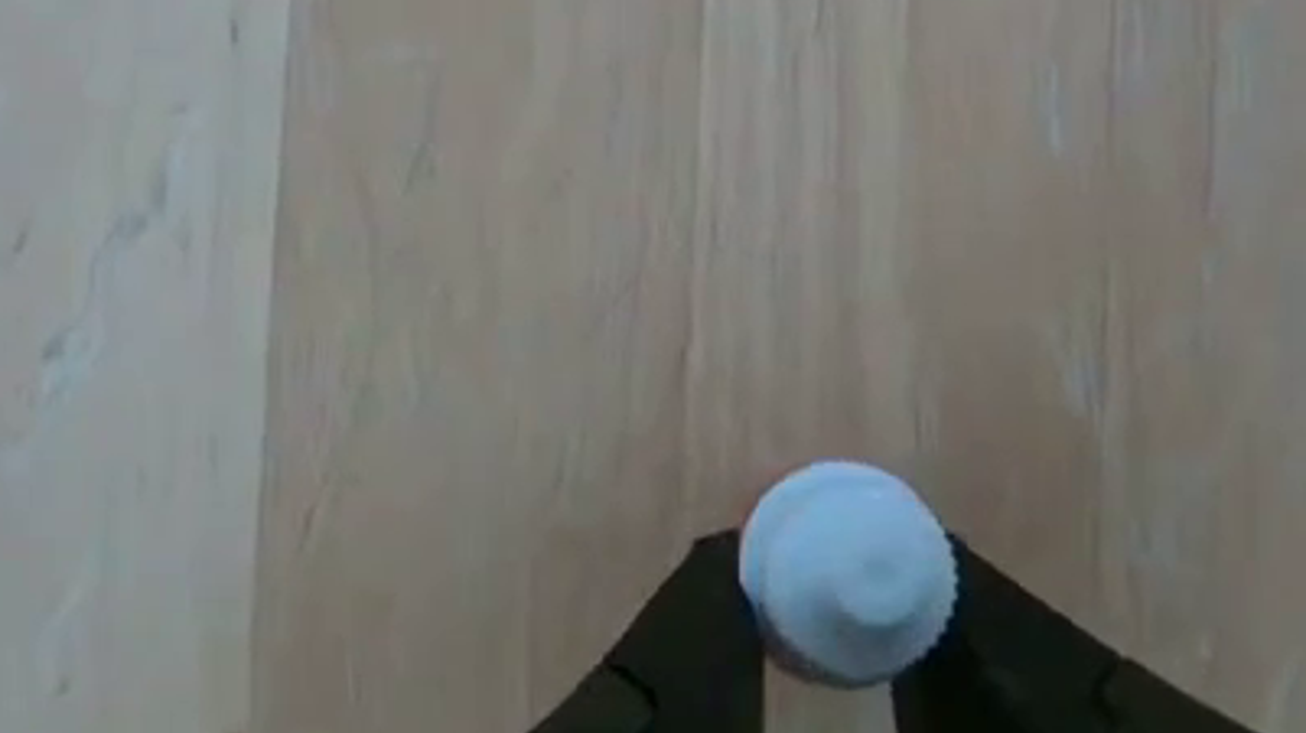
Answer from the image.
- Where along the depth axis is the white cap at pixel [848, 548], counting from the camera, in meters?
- approximately 0.079 meters
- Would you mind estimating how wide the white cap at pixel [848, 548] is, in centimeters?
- approximately 1.6 centimeters
